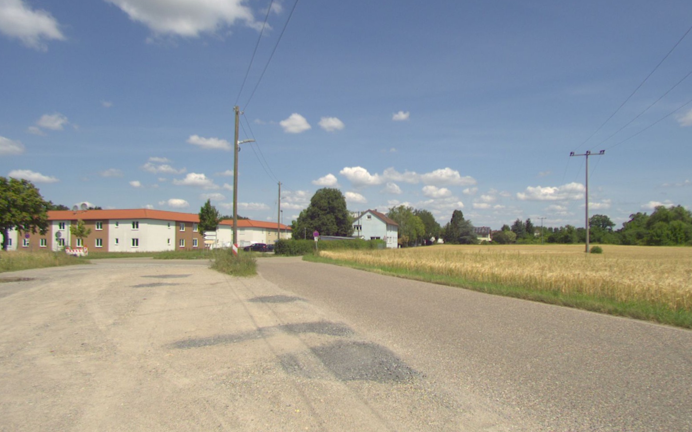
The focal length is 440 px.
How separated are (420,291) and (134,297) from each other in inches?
315

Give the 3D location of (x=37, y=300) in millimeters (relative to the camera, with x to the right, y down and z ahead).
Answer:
(-8281, 2223, 11813)

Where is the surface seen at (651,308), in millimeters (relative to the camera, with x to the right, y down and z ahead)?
(5334, 1568, 7674)

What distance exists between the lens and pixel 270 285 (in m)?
15.0

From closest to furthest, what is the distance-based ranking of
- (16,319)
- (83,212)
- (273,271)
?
1. (16,319)
2. (273,271)
3. (83,212)

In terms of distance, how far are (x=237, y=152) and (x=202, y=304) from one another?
14.2 metres

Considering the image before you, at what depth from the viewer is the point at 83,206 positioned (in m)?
78.6

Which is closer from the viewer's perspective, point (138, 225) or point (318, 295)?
point (318, 295)

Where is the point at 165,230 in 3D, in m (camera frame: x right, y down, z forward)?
(-31.06, 2.48, 76.34)

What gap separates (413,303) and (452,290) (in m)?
3.03

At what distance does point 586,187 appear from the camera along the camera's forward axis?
55.4 m

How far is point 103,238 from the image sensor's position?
2911 inches

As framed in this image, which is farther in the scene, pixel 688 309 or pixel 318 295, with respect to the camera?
pixel 318 295

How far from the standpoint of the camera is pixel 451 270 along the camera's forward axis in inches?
641

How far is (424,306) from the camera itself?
365 inches

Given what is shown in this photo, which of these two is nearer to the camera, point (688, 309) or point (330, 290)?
point (688, 309)

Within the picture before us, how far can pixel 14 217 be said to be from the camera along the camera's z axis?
52.5 meters

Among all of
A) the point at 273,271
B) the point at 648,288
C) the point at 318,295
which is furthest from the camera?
the point at 273,271

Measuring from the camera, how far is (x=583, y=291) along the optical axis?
10735mm

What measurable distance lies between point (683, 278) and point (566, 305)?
2757mm

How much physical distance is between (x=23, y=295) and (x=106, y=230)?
68.0 m

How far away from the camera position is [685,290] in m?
8.79

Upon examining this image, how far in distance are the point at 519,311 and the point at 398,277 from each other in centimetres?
875
